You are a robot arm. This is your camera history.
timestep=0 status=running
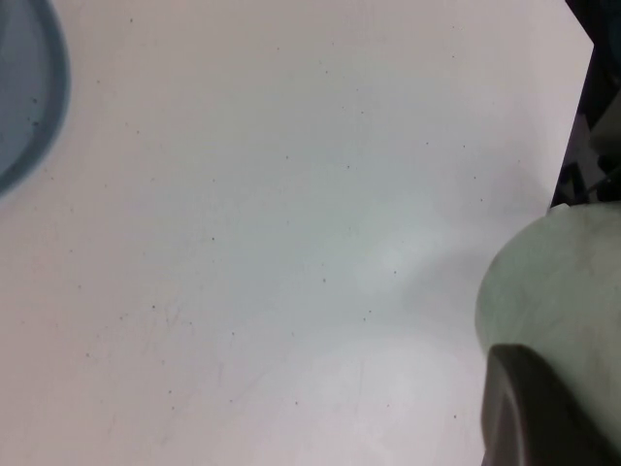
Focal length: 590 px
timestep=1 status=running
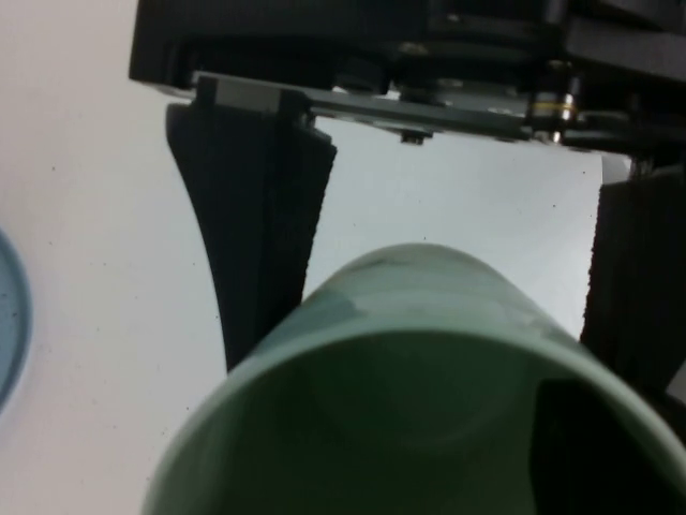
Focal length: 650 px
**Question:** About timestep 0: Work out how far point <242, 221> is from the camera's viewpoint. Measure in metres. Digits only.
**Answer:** 0.350

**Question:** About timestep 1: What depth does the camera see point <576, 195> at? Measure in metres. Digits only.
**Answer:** 0.460

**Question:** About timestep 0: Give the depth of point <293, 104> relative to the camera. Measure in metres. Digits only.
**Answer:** 0.402

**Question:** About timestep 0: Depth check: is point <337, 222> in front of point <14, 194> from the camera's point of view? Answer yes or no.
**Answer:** No

